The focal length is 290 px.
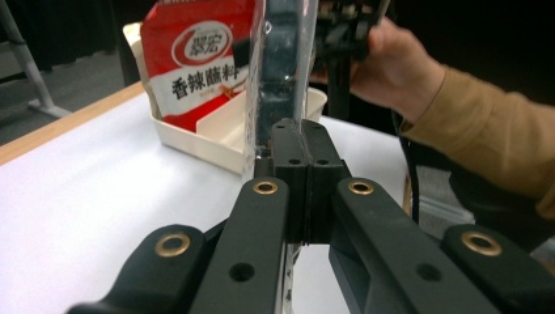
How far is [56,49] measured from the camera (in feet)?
6.705

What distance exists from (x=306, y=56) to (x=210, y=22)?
28.1 centimetres

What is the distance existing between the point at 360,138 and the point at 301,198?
443 mm

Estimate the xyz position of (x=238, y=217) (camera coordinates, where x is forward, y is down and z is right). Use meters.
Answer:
(0.066, 0.014, -0.009)

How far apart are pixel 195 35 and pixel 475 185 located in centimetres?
41.6

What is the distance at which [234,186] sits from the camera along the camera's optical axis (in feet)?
1.257

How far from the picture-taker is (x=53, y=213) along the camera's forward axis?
32.2 centimetres

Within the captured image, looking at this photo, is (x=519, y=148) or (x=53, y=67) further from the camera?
(x=53, y=67)

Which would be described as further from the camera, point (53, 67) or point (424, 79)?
point (53, 67)

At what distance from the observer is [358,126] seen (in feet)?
1.862

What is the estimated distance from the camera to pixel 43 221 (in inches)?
12.31

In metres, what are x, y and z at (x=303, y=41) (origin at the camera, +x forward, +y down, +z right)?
(0.122, -0.050, 0.011)

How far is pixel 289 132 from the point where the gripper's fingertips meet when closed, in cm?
0.6

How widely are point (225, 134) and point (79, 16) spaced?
237.7cm

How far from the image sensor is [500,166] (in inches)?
12.14

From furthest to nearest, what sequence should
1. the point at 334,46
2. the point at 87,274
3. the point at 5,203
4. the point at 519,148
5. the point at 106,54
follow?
the point at 106,54, the point at 5,203, the point at 519,148, the point at 87,274, the point at 334,46

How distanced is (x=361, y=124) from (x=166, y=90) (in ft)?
1.214

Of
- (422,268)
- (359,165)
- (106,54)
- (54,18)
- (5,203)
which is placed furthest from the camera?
(106,54)

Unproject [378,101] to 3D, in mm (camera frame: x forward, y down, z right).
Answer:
(316, -62, 113)

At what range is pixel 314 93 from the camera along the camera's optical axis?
420mm

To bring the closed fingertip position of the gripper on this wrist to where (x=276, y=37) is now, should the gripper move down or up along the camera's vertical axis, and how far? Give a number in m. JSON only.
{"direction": "up", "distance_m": 0.047}

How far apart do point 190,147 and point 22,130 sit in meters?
1.630

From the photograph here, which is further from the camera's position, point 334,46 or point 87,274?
point 87,274

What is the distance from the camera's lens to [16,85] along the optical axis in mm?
1825

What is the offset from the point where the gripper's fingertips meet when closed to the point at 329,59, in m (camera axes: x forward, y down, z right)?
(0.117, -0.073, 0.036)

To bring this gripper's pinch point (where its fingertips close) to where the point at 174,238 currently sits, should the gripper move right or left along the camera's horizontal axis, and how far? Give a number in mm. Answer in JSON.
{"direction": "left", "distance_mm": 27}

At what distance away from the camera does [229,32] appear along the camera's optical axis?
38.5 cm
